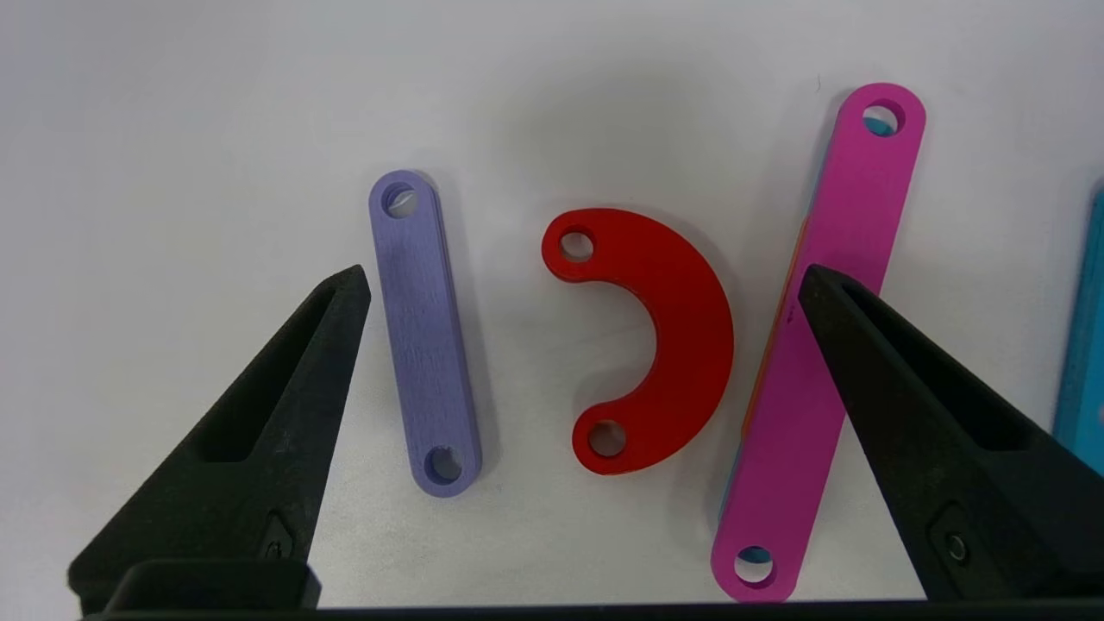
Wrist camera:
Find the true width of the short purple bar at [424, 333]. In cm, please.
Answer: 2.0
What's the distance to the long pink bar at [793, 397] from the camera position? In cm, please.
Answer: 13.6
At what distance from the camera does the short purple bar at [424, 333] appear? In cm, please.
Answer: 14.9
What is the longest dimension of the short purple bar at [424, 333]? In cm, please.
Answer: 8.9
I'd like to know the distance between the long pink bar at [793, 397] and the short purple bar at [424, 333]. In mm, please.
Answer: 95
